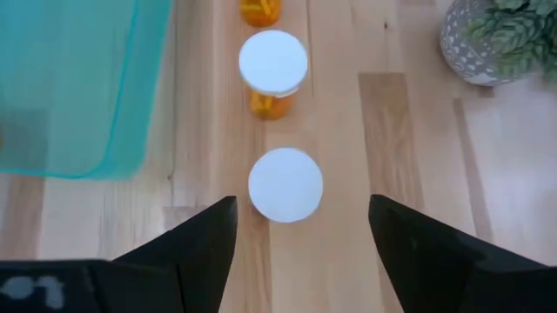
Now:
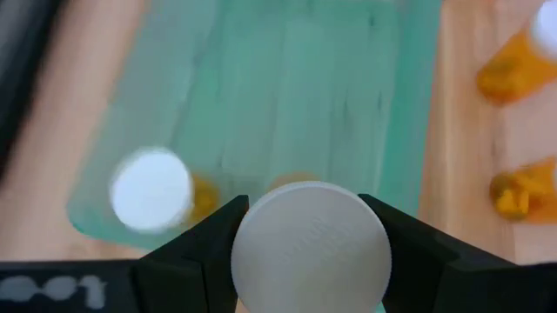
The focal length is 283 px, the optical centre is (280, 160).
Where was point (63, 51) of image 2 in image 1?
out of view
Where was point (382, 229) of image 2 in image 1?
on the gripper
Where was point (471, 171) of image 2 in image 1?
[232, 83]
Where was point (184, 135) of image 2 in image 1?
out of view
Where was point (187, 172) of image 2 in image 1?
out of view
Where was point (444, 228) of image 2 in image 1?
[209, 130]
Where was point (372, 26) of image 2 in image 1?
out of view
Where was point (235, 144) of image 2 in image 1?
[15, 79]
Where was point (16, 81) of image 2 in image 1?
out of view
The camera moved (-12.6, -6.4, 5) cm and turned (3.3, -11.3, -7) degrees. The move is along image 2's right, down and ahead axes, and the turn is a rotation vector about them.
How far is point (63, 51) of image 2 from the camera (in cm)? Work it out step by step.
In image 1: out of view, so can't triangulate
Estimated depth ≈ 25.8 cm
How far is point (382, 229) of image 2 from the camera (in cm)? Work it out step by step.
In image 1: it moves with the camera, so can't triangulate
Estimated depth ≈ 7.5 cm
